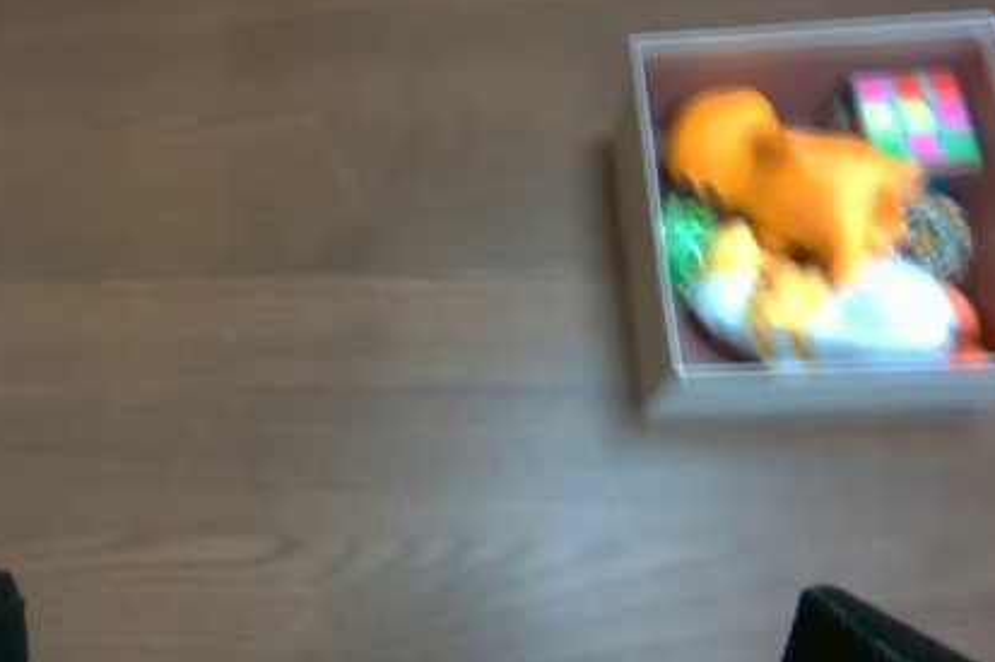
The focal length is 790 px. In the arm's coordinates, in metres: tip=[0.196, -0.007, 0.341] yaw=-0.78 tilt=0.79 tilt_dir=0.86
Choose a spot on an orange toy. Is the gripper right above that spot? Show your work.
Orange toy: pixel (820, 188)
Spot straight below the gripper: (454, 606)
Gap right in the picture ≈ 0.191 m
Gap up in the picture ≈ 0.204 m
Picture right, in the arm's axes = (cos(yaw), sin(yaw)) = (cos(-0.78), sin(-0.78)) = (0.711, -0.703)
Picture up, in the arm's axes = (-sin(yaw), cos(yaw)) = (0.703, 0.711)
Move = gap right × picture right + gap up × picture up = 0.191 × (0.711, -0.703) + 0.204 × (0.703, 0.711) = (0.279, 0.011) m
Goal = tip + move = (0.196, -0.007) + (0.279, 0.011) = (0.475, 0.004) m
Distance to move = √(0.279² + 0.011²) = 0.279 m
Lined up (within 0.02 m)? 0.279 ≥ 0.02, so no
